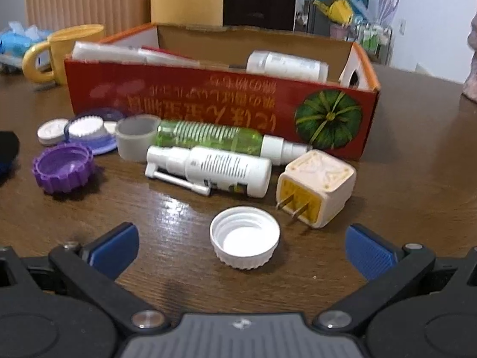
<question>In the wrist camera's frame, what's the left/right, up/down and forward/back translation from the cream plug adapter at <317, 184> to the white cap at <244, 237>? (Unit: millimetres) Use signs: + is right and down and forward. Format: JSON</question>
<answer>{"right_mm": -47, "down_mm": 31, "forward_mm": -12}</answer>
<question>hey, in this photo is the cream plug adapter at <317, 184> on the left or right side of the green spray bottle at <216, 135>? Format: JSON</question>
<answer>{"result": "right"}</answer>
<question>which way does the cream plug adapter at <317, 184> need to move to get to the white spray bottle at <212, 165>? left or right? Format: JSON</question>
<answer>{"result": "left"}</answer>
